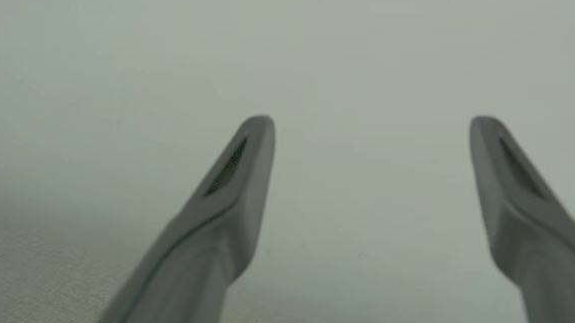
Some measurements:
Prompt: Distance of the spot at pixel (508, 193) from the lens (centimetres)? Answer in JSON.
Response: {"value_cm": 8.2}

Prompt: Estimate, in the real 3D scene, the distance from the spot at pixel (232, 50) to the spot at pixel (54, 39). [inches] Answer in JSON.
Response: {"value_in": 9.4}

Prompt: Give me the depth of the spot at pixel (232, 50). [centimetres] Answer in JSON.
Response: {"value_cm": 56.9}

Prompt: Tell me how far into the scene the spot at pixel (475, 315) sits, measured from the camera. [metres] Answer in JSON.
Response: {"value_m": 0.572}

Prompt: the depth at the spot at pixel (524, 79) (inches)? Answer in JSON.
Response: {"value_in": 18.6}

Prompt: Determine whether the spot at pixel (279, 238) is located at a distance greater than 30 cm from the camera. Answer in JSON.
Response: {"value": true}

